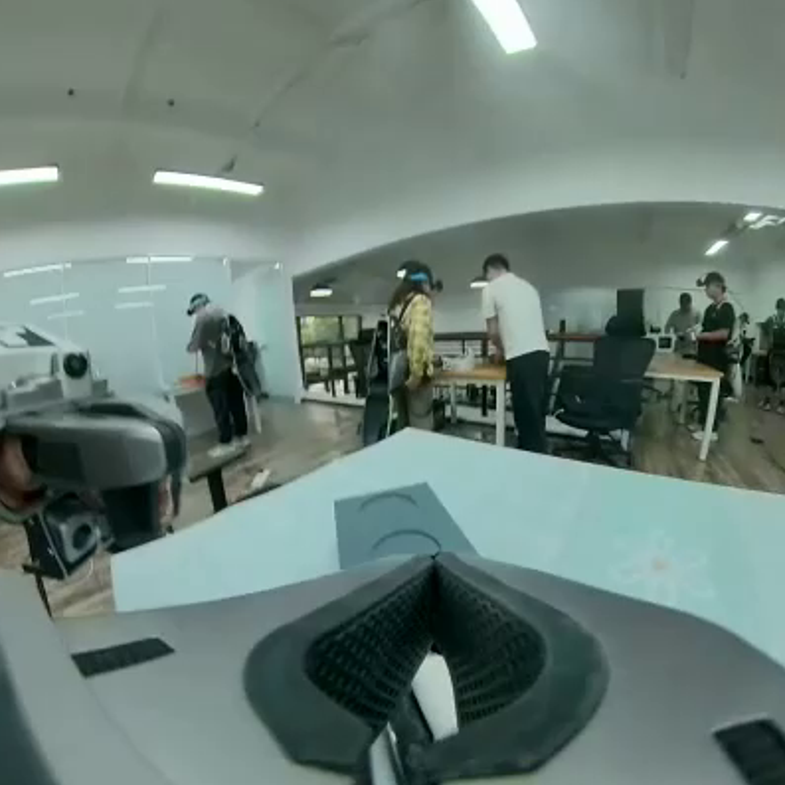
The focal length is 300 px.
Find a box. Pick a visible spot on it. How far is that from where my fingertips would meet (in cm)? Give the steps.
Where the fingertips would meet: pixel (417, 546), depth ≈ 10.7 cm
Box: pixel (390, 524), depth ≈ 37.7 cm
Forward = object depth - fingertip depth = 37.7 - 10.7 = 27.0 cm
Right of the fingertips ≈ -5.3 cm
Down from the fingertips ≈ 10.4 cm
Straight-line distance = √(forward² + right² + down²) = √(27.0² + (-5.3)² + 10.4²) = 29.4 cm
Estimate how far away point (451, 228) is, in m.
2.964
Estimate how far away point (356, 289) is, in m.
6.045
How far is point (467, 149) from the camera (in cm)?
256.7
